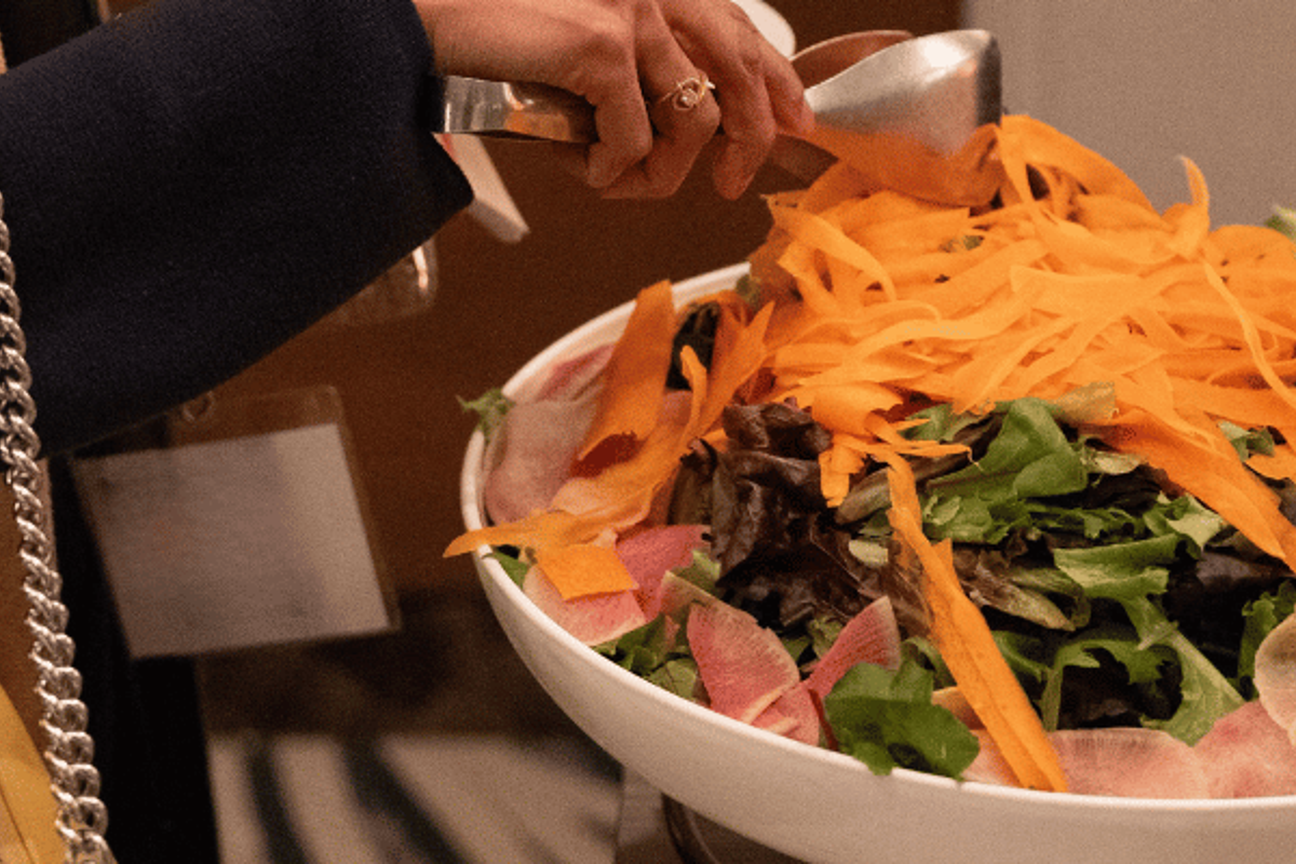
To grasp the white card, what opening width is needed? That'd be about 104mm.
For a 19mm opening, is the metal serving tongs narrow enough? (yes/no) no
